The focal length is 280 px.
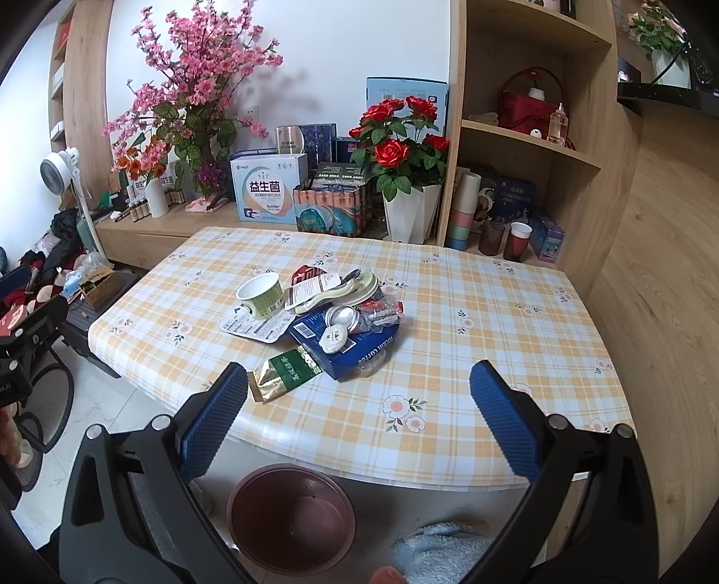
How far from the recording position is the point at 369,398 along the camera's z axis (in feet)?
1.269

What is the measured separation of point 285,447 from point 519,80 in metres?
1.124

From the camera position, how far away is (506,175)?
855 mm

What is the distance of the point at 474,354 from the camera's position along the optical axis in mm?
451

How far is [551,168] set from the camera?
2.515ft

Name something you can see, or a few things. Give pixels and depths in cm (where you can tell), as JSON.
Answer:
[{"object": "green-gold sachet", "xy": [283, 373], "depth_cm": 39.5}, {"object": "table", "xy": [472, 324], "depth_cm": 51.4}, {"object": "flat printed lid", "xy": [256, 325], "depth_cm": 46.8}, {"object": "blue coffee box", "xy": [355, 344], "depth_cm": 41.6}, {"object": "brown bin", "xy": [292, 517], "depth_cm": 56.0}, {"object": "blue towel", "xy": [441, 548]}]

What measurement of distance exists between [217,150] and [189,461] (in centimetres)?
141.3

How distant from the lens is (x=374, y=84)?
75.1 centimetres

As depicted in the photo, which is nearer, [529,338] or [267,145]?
[529,338]

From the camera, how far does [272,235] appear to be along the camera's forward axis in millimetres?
798

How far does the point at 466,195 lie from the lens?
2.233 ft

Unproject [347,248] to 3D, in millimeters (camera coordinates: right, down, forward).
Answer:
(-35, -105, 735)

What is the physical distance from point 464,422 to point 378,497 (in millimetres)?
507

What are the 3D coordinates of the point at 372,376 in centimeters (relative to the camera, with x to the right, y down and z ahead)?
(1.9, 13.8, 42.0)

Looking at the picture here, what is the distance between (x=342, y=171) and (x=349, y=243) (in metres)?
0.290

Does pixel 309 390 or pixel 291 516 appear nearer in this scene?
pixel 309 390

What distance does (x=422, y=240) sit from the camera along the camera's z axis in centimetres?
80.6

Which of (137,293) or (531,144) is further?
(531,144)
